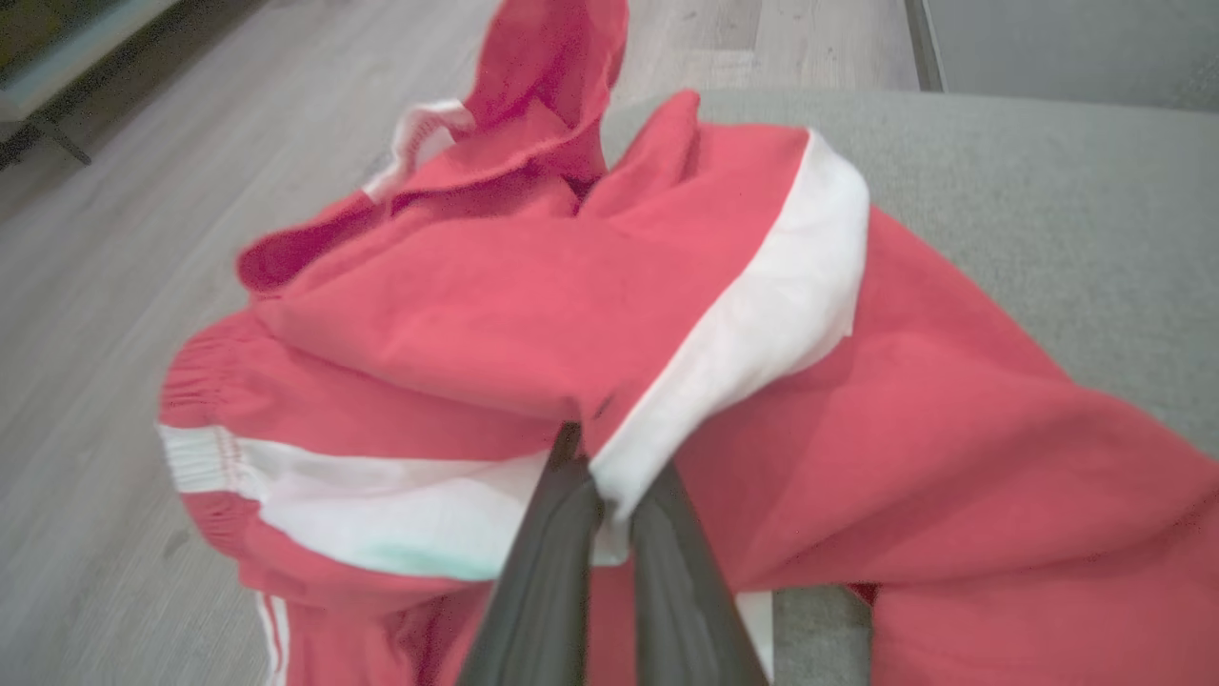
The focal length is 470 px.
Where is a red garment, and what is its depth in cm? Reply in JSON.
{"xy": [458, 325], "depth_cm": 10.3}
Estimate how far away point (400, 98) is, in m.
0.976
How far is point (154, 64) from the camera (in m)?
1.300
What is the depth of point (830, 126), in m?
0.212
